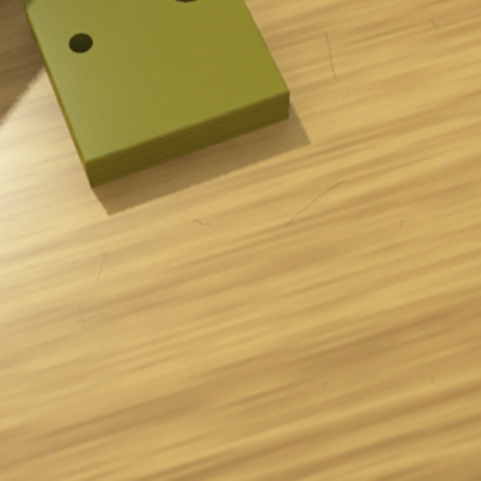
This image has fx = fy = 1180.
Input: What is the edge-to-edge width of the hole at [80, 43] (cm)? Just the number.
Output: 0.7
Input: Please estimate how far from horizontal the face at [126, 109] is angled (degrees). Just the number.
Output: 0
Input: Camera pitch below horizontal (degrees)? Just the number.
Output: 65
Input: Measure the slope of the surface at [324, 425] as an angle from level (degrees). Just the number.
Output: 0
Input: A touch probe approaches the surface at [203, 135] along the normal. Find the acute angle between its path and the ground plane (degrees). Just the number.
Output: 0
